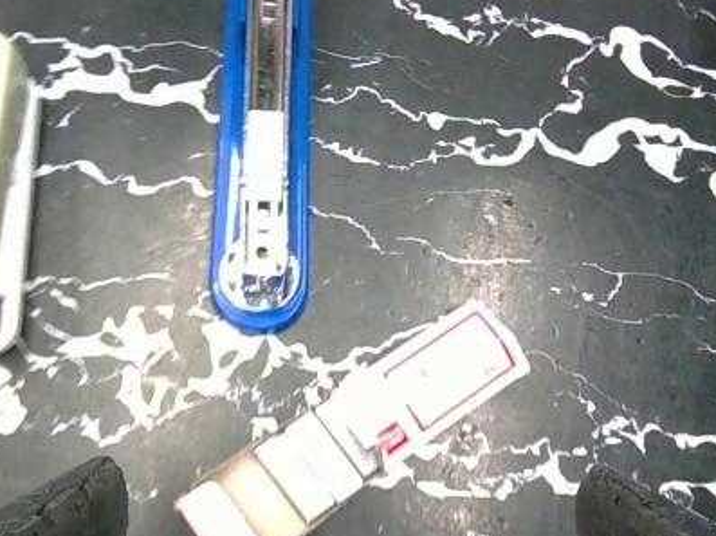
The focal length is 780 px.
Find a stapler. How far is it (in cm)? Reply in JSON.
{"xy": [262, 141], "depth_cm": 27.3}
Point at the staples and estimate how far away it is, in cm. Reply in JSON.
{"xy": [359, 439], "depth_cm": 27.7}
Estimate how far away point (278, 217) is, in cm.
27.2
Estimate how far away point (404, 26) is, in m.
0.315
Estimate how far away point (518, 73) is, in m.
0.320
